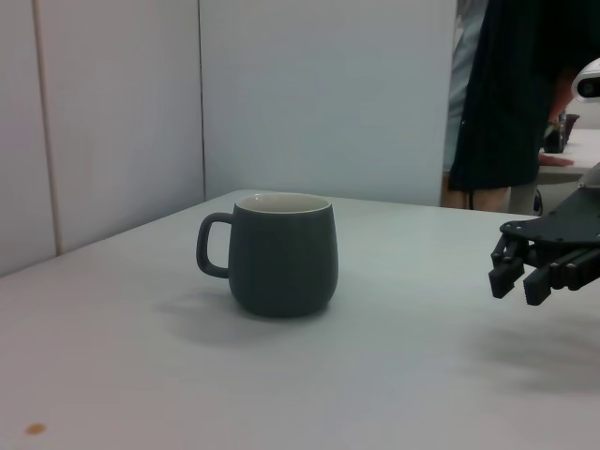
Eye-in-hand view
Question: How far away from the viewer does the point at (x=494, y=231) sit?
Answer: 720 mm

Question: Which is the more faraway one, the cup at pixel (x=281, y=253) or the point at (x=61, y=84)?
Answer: the point at (x=61, y=84)

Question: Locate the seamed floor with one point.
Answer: I can't spot any seamed floor.

